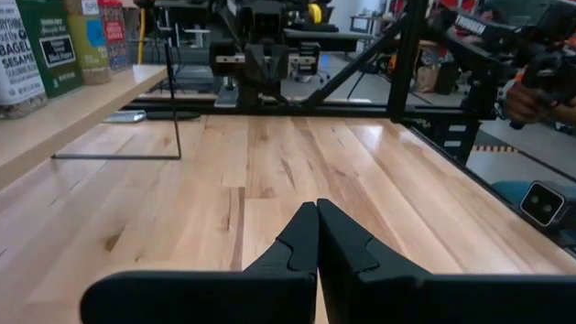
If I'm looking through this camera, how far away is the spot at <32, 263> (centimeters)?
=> 28.6
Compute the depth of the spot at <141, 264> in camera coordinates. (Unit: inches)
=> 11.5
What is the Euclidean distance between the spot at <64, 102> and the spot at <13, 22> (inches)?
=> 2.6
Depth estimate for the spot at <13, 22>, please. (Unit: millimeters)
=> 207
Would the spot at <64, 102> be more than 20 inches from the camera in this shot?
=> No
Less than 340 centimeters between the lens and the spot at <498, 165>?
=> Yes
